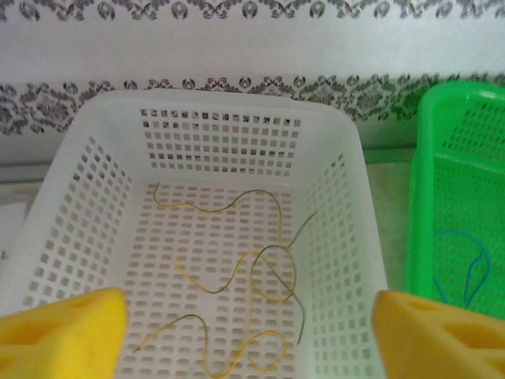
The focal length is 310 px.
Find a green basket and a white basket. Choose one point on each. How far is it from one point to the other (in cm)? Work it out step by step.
Green basket: pixel (456, 204), depth: about 37.4 cm
White basket: pixel (95, 233), depth: about 29.3 cm
Gap across the image: about 39.8 cm
Depth gap = 37.4 - 29.3 = 8.1 cm
Straight-line distance = sqrt(gap across the image^2 + depth gap^2) = sqrt(39.8^2 + 8.1^2) = 40.6 cm
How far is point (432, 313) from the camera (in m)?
0.07
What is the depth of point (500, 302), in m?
0.32
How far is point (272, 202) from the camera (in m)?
0.36
